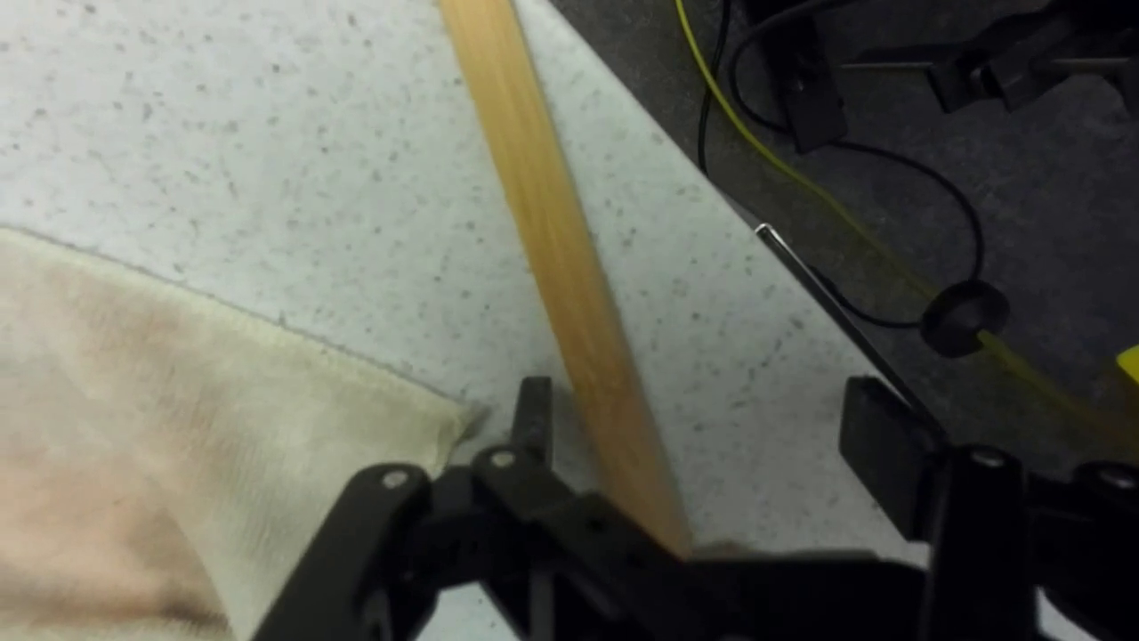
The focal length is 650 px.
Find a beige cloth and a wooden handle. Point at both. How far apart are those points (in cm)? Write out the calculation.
Beige cloth: pixel (205, 428), depth ≈ 16.4 cm
Wooden handle: pixel (565, 267), depth ≈ 15.4 cm
Difference across the image ≈ 9.9 cm
Depth difference = 16.4 − 15.4 = 1.0 cm
Distance = √(difference across the image² + depth difference²) = √(9.9² + 1.0²) = 10.0 cm
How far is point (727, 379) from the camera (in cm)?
16.7
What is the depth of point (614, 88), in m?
0.142
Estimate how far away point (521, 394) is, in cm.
14.9
